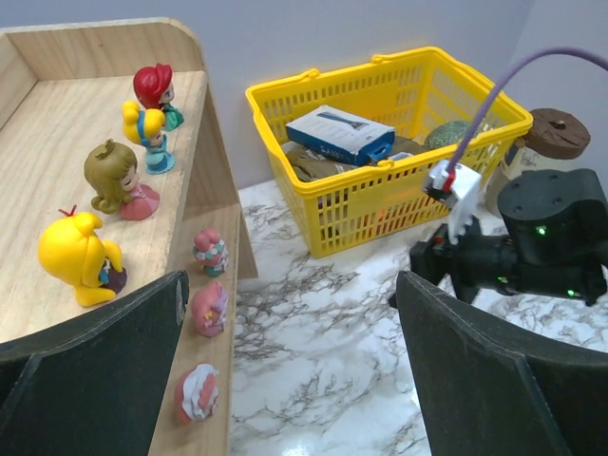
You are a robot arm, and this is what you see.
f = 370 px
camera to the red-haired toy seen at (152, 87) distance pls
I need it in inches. About 12.3 in.
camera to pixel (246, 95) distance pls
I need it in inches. About 28.4 in.
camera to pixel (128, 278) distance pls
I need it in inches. About 9.5 in.
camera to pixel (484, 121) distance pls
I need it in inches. About 28.7 in.
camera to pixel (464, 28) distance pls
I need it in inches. About 32.9 in.
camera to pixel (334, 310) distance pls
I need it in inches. About 27.1 in.
